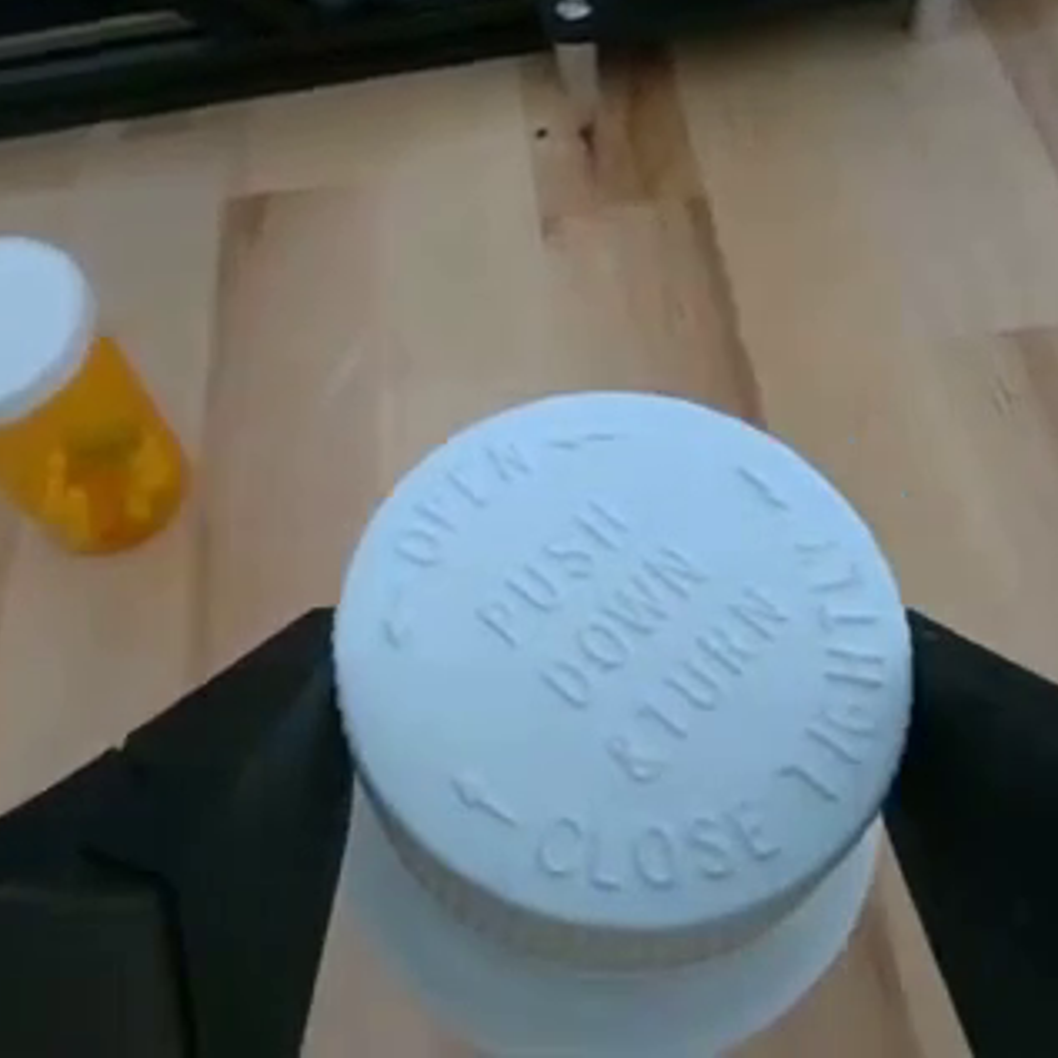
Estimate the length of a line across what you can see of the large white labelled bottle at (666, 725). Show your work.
Physical size ~ 4.6 cm
Endpoints: (345, 725), (906, 725)
Size in the image = 906 - 345 = 561 px
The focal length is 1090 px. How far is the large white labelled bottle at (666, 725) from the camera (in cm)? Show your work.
Distance from the camera = focal length * physical size / size in the image = 1090 * 4.6 / 561 = 8.9 cm
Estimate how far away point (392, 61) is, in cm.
33.6
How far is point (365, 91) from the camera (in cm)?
33.8
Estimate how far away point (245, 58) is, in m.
0.33
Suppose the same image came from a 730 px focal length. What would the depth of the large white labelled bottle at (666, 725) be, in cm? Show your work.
Distance from the camera = focal length * physical size / size in the image = 730 * 4.6 / 561 = 6.0 cm
